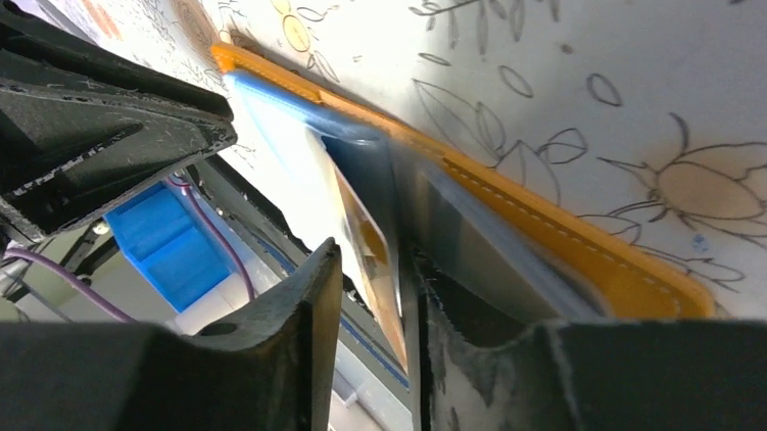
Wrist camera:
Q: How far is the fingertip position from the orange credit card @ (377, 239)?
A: 0.4 inches
